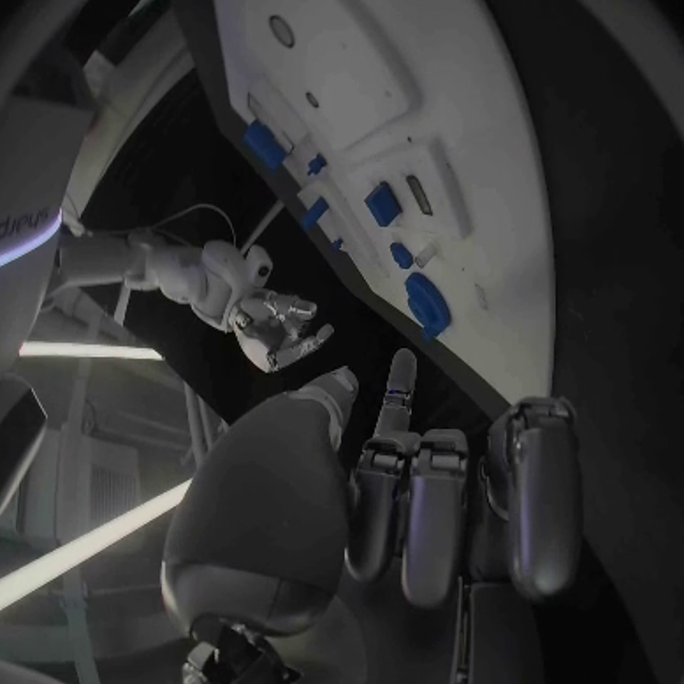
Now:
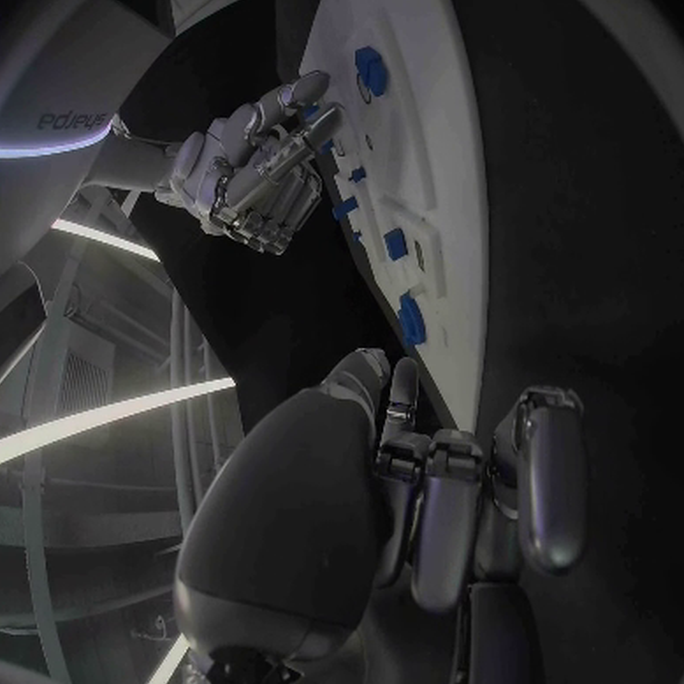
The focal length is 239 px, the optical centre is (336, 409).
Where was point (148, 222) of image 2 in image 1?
[141, 323]
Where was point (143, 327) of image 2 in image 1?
[161, 426]
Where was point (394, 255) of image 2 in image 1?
[384, 219]
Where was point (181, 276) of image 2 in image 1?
[187, 367]
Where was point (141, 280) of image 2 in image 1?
[151, 381]
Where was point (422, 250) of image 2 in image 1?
[422, 181]
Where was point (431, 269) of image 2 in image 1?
[443, 200]
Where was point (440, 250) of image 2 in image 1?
[446, 165]
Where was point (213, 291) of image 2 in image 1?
[218, 369]
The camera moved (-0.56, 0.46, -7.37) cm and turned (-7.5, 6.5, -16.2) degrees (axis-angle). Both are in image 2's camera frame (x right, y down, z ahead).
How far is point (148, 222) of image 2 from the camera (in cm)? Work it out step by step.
Same point in image 1: (141, 323)
Lens distortion: too large to triangulate
Estimated depth ≈ 104.6 cm
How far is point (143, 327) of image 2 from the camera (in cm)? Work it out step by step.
Same point in image 1: (161, 426)
Lens distortion: too large to triangulate
Estimated depth ≈ 231.4 cm
